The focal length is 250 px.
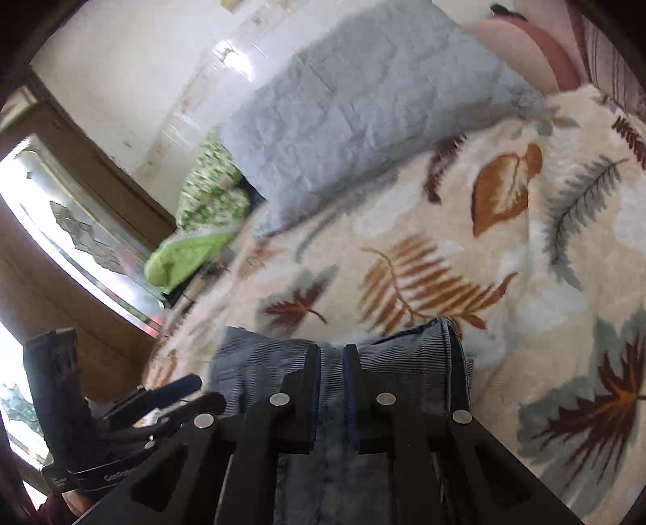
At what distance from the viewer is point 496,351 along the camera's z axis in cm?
14.8

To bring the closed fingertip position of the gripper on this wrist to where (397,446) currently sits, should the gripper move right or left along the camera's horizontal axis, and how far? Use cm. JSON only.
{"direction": "right", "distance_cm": 1.7}

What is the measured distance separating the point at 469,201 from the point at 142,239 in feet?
4.352

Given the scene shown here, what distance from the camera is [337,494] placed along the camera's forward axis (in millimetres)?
113

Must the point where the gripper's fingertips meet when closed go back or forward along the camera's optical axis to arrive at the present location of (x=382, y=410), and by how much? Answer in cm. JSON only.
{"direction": "back", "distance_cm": 5.9}

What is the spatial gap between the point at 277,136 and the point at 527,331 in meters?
0.520

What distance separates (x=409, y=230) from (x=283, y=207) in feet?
0.873

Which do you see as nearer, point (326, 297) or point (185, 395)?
point (185, 395)

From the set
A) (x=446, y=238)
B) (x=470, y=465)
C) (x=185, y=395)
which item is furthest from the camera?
(x=446, y=238)

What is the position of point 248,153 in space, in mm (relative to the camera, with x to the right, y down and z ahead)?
(-182, -302, 491)

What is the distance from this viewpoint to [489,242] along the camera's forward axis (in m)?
0.205

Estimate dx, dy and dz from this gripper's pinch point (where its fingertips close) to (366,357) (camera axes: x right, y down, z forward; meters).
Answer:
(0.026, 0.013, 0.036)

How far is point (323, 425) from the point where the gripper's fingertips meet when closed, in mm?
68

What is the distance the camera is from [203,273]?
0.639 meters

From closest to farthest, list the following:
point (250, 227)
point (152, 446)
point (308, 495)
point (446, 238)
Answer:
point (152, 446), point (308, 495), point (446, 238), point (250, 227)

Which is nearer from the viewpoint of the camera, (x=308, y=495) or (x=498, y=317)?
(x=308, y=495)

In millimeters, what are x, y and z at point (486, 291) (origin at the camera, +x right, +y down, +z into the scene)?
(137, 6, 183)

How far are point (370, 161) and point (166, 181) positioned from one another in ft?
3.964

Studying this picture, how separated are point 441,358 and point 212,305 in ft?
1.688

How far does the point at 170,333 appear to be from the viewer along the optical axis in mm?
592

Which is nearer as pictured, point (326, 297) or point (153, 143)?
point (326, 297)

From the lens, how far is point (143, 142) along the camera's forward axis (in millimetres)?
849

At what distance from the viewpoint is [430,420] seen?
0.067 m

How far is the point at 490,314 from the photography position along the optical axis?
16.9 cm

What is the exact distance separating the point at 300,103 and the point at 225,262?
0.445 meters

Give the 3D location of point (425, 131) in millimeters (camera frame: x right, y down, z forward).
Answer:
(157, -247, 322)

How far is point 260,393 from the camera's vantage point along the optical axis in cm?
18.9
